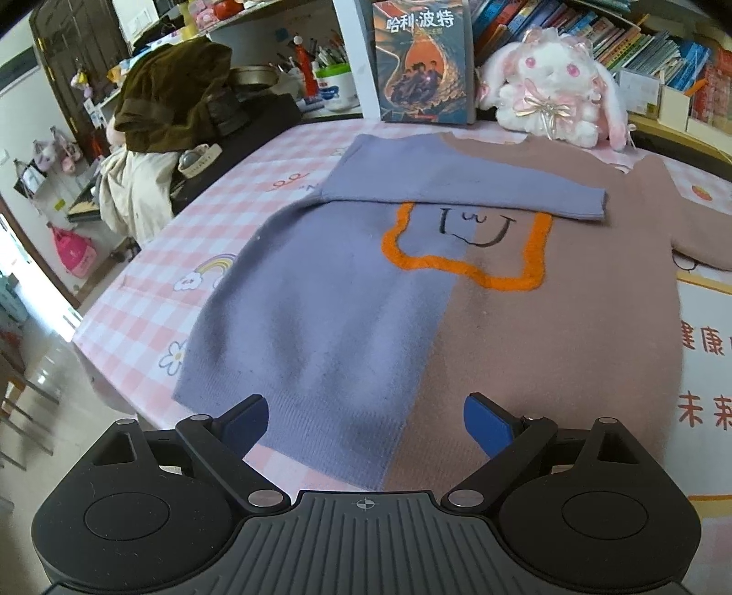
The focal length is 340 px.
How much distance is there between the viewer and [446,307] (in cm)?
22.0

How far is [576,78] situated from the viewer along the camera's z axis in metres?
0.302

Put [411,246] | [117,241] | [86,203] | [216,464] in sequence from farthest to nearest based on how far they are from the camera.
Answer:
[117,241] > [86,203] > [411,246] > [216,464]

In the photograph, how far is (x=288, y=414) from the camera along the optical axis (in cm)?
19.5

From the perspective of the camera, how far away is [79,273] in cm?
173.1

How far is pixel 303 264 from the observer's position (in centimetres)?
28.7

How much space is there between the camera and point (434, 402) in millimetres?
181

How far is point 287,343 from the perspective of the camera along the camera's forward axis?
233 millimetres

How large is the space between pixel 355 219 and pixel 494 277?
14.5cm

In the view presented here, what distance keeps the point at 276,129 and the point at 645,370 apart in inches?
27.33

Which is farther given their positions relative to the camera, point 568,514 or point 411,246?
point 411,246

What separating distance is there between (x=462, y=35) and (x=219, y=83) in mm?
456

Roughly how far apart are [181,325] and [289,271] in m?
0.116

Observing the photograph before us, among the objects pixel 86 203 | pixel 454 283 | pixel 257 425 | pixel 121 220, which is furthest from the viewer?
pixel 86 203

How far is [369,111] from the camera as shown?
1.783ft

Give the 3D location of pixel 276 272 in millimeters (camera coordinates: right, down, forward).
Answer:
(-79, -38, 289)

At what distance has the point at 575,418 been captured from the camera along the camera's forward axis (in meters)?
0.157

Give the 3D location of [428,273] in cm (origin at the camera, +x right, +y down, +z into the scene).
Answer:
(4.5, -3.1, 24.4)

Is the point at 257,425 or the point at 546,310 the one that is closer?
the point at 257,425

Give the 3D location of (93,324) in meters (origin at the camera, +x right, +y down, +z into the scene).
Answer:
(-0.344, 0.012, 0.327)

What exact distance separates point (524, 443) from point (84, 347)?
1.437 ft

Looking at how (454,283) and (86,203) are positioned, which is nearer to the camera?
(454,283)

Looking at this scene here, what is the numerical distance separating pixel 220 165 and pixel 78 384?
174.4 centimetres
